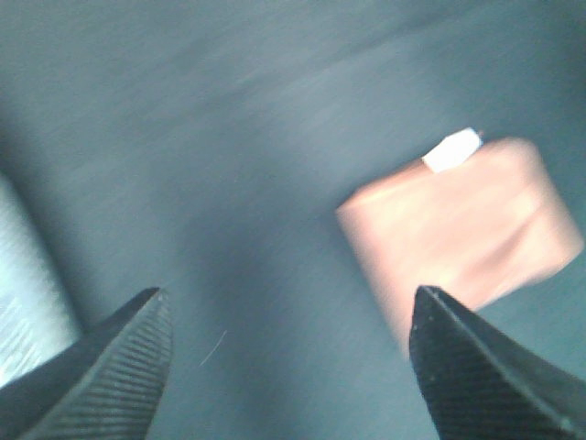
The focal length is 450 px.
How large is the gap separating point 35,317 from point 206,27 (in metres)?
0.30

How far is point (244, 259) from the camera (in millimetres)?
408

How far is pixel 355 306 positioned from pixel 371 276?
0.100 feet

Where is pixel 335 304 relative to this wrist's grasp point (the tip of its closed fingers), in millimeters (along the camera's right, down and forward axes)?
(40, 62, 284)

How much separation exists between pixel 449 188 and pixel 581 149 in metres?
0.14

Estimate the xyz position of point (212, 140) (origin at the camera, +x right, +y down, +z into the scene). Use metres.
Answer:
(-0.074, -0.056, 0.427)

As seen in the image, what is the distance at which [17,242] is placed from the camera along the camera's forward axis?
37.2 centimetres

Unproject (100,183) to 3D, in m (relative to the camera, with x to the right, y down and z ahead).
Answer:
(-0.174, -0.015, 0.415)

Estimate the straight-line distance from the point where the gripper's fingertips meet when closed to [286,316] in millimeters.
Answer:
289

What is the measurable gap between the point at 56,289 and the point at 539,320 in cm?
42.2

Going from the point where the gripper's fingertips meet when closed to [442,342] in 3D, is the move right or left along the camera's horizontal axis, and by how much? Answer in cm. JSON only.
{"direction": "right", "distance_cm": 3.3}

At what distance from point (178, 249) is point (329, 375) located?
0.17 metres

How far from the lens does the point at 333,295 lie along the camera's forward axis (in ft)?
1.33

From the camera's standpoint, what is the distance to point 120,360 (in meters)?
0.09

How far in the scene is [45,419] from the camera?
0.06 meters

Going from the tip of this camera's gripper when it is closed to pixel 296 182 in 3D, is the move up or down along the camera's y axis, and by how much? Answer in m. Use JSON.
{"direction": "up", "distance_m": 0.048}

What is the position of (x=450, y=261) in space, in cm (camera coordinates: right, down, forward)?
(14.5, 5.6, 41.5)

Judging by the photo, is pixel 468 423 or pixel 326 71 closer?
pixel 468 423

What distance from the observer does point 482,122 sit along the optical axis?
0.44 metres

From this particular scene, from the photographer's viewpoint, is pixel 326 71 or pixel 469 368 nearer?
pixel 469 368

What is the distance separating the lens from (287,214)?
1.370ft

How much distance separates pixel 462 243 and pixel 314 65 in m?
0.22

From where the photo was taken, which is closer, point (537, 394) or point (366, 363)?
point (537, 394)

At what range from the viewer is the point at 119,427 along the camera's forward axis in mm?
87

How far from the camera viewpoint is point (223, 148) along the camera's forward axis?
0.43 metres
